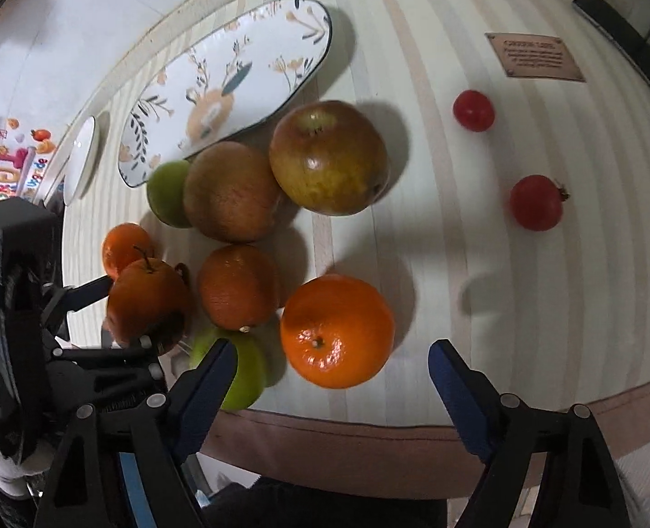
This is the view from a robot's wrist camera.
Tell me which of the glossy tangerine located at 335,331 and the striped counter located at 424,213 is more distant from the lens. -> striped counter
how far away is the spot at 306,94 from the camera in this shot
[meters] Digits only. -> 0.188
Is the spot at 344,153 nearer the camera than the spot at 213,399, or is it the reverse? -> spot at 213,399
Camera-to-spot at 137,166 range, in meters? Digits only. -> 0.252
the depth at the spot at 336,387, in meters? Digits only. -> 0.139
